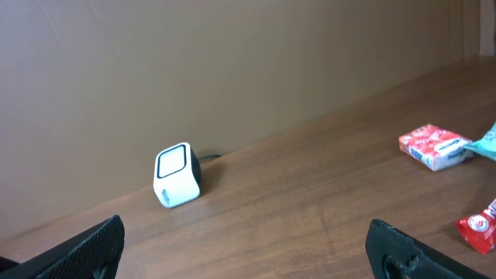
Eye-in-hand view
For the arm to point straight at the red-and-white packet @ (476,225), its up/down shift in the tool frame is 11cm down.
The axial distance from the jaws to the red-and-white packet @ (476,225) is 11cm.
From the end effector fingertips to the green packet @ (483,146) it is 35cm.
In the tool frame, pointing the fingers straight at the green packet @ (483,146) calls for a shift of 28cm to the right and 6cm down.
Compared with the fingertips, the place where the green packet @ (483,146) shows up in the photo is higher.
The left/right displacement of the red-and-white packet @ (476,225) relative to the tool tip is 22cm to the right.
